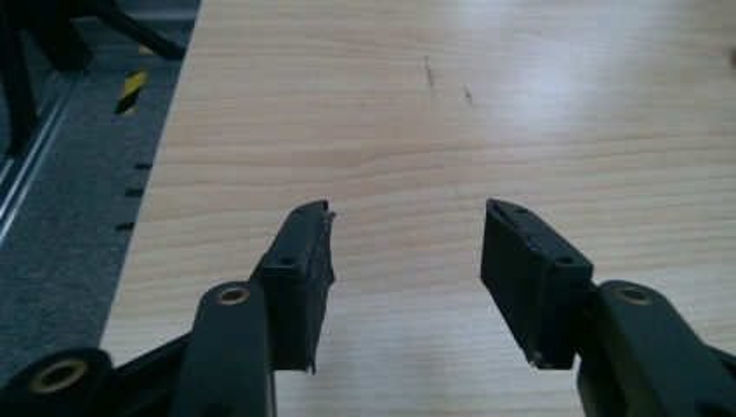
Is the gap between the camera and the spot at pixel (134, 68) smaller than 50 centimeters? Nope
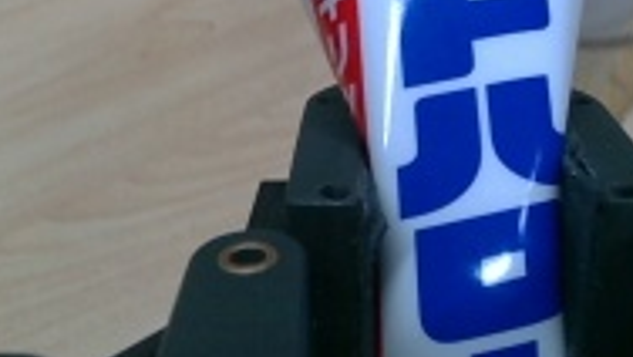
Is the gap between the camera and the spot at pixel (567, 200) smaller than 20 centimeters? Yep
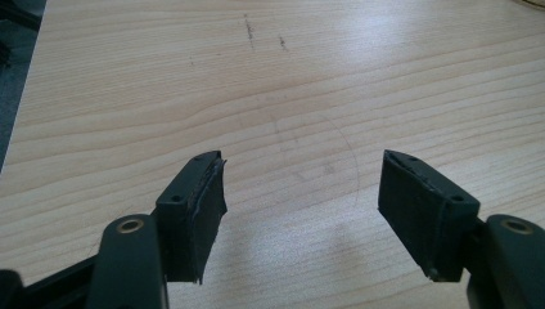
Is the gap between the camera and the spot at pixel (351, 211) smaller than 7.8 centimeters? Nope
